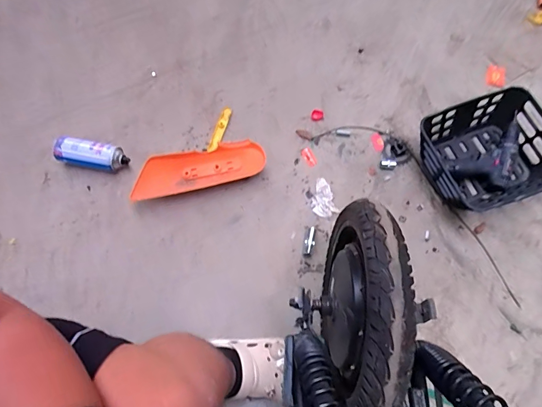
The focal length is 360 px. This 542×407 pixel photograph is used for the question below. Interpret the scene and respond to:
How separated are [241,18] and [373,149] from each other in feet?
1.84

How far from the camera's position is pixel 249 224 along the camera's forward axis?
2.961 feet

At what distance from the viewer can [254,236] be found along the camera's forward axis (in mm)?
896

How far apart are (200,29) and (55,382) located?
106.2 centimetres

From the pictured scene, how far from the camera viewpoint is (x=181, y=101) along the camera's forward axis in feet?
3.21

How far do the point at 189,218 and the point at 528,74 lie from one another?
43.92 inches

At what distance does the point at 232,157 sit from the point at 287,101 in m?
0.24

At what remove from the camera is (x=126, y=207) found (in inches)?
34.56

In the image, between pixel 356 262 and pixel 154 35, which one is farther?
pixel 154 35

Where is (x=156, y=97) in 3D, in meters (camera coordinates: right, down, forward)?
(-0.302, -0.278, 0.951)

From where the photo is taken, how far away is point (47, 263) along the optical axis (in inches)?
33.67

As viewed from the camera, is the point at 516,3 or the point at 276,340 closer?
the point at 276,340

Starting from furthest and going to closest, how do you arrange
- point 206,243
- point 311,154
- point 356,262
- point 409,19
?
point 409,19 → point 311,154 → point 206,243 → point 356,262

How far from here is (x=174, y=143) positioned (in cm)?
95.4

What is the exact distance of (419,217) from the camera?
93.3 centimetres

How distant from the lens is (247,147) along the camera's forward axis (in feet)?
3.03

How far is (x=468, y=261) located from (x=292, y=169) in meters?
0.50

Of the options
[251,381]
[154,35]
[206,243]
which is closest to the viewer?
[251,381]

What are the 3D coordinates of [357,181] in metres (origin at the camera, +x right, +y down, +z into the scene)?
(0.228, -0.058, 0.956)

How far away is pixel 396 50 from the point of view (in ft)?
3.71

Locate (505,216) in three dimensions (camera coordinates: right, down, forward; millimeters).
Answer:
(614, 33, 946)

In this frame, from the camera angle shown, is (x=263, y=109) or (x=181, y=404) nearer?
(x=181, y=404)

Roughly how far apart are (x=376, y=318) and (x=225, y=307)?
45.8 cm
